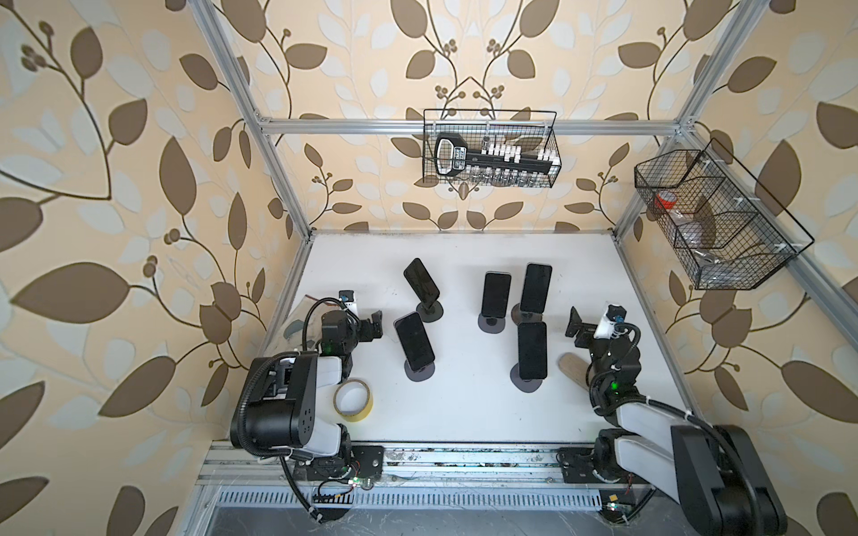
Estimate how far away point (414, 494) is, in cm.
72.1
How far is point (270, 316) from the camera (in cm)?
105.0
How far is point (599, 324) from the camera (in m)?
0.759
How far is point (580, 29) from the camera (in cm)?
76.6
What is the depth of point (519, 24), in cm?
75.5
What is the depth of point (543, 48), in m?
0.795
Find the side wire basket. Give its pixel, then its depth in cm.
(728, 233), 74.0 cm
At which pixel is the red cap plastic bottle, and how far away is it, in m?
(663, 198), 0.881 m
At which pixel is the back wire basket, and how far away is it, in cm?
(504, 148), 82.5 cm
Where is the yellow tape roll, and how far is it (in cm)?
(352, 399), 85.5 cm
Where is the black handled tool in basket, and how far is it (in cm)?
(453, 157), 85.8 cm
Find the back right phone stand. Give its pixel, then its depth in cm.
(519, 316), 99.2 cm
